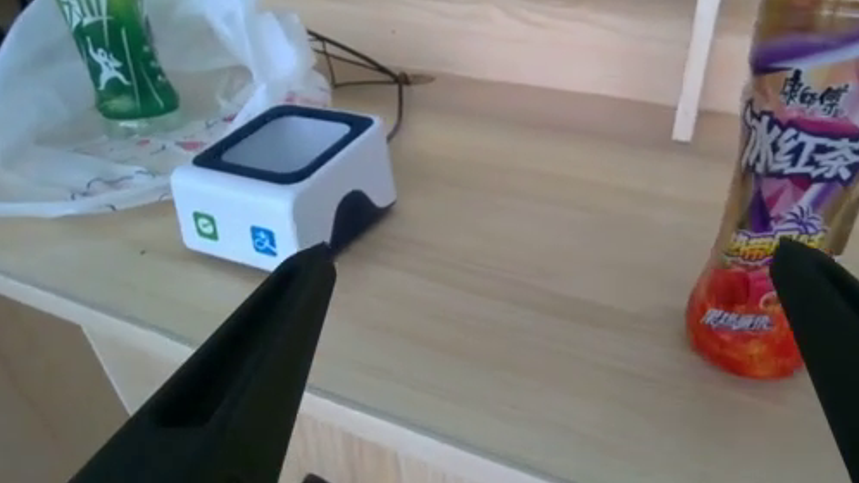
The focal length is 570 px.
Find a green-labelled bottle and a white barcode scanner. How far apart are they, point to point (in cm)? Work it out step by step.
Green-labelled bottle: at (111, 42), depth ≈ 51.6 cm
White barcode scanner: at (285, 190), depth ≈ 33.1 cm
Offset across the image ≈ 29.0 cm
Depth offset = 51.6 - 33.1 = 18.5 cm
Total distance = √(offset across the image² + depth offset²) = √(29.0² + 18.5²) = 34.4 cm
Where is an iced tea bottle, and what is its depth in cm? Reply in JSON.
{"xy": [820, 163], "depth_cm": 21.7}
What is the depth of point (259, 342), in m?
0.091
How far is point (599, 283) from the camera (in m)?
0.342
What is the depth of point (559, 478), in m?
0.236
